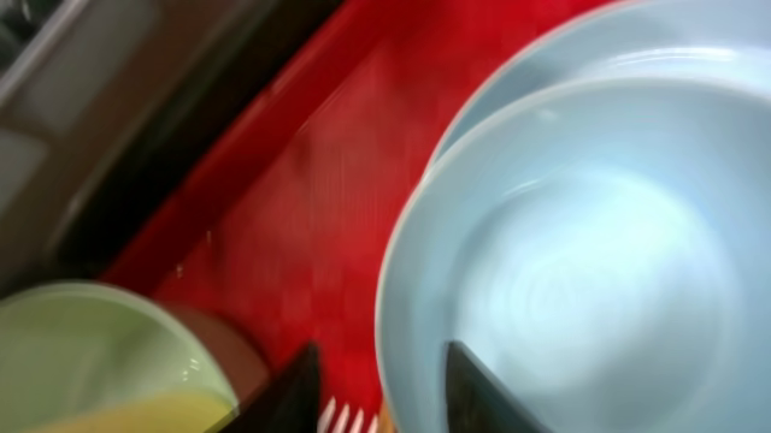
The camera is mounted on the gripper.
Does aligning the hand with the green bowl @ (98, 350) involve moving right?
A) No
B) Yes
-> A
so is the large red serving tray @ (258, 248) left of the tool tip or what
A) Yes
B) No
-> A
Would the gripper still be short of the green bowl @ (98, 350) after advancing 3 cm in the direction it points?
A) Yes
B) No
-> A
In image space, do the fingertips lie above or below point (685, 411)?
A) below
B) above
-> B
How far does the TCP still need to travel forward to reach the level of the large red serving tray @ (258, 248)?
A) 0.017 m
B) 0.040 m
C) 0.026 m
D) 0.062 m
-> D
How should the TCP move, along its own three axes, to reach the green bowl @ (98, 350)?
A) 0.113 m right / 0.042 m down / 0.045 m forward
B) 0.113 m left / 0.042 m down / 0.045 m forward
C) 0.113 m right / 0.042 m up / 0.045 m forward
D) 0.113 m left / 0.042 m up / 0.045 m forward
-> B
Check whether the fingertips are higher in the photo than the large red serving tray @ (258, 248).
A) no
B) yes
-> A
